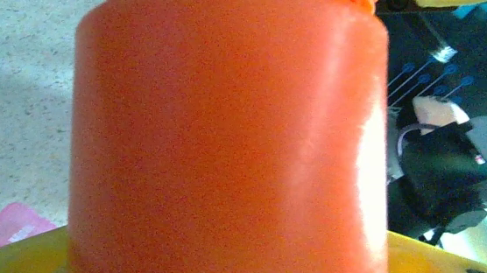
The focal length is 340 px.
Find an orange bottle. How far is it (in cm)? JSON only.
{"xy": [228, 198], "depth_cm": 4.6}
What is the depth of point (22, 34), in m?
0.352
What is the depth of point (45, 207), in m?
0.252
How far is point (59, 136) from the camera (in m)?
0.296
